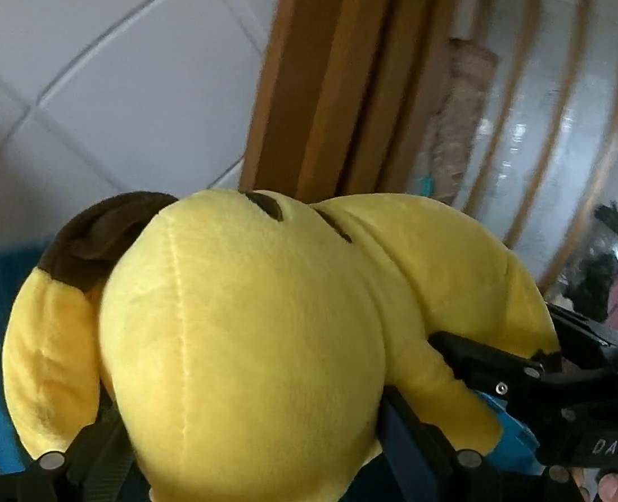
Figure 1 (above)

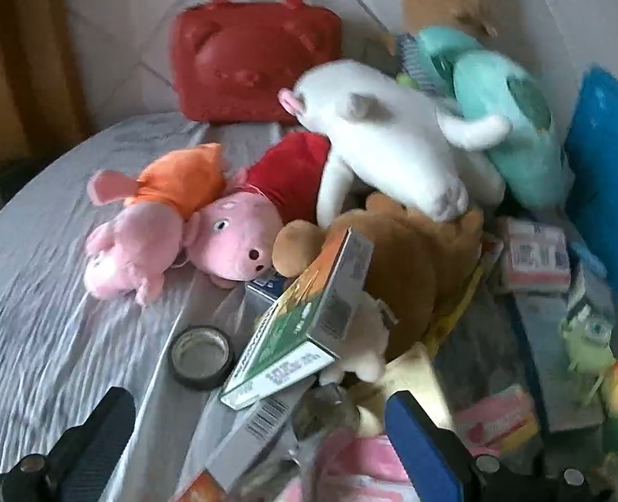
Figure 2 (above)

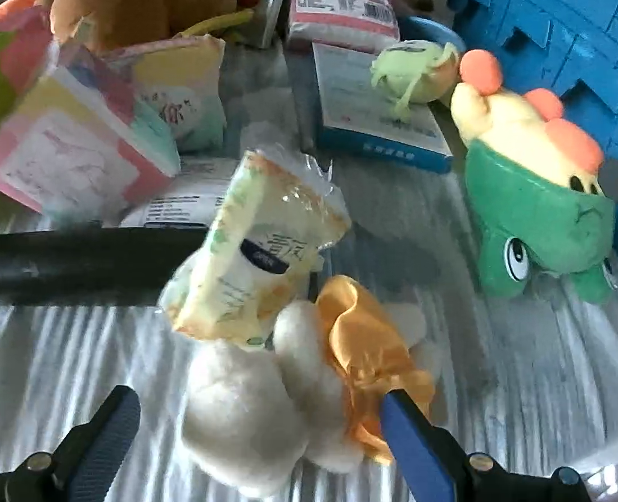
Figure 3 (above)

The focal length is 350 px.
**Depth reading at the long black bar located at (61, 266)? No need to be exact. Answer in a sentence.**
The distance from the camera to the long black bar located at (61, 266) is 12 centimetres.

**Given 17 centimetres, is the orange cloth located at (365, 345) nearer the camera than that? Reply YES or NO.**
YES

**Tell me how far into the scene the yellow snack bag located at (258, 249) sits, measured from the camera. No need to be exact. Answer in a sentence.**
Along the camera's viewing axis, the yellow snack bag located at (258, 249) is 11 centimetres out.

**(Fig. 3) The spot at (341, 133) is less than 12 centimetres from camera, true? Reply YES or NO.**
NO

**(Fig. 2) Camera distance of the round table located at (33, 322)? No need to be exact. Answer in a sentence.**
Relative to the camera, the round table located at (33, 322) sits at a depth of 27 centimetres.

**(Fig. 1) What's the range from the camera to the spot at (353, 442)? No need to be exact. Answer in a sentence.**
Looking through the camera, the spot at (353, 442) is about 9 centimetres away.

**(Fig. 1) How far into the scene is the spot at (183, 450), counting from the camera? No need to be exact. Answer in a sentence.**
Relative to the camera, the spot at (183, 450) sits at a depth of 7 centimetres.

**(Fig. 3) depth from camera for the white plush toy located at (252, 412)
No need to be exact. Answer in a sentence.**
Along the camera's viewing axis, the white plush toy located at (252, 412) is 9 centimetres out.

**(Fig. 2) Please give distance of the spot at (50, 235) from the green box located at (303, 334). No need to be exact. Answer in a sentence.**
Between the spot at (50, 235) and the green box located at (303, 334), the distance is 41 centimetres.

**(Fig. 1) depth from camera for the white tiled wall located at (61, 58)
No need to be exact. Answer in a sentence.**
The distance from the camera to the white tiled wall located at (61, 58) comes out to 42 centimetres.

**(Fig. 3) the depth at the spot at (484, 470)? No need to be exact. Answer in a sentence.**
The spot at (484, 470) appears at a camera distance of 6 centimetres.

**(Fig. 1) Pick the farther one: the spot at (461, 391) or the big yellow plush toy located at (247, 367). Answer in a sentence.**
Comparing the spot at (461, 391) with the big yellow plush toy located at (247, 367), the object at greater depth is the spot at (461, 391).

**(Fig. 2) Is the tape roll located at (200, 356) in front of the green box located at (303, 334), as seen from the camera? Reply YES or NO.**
NO

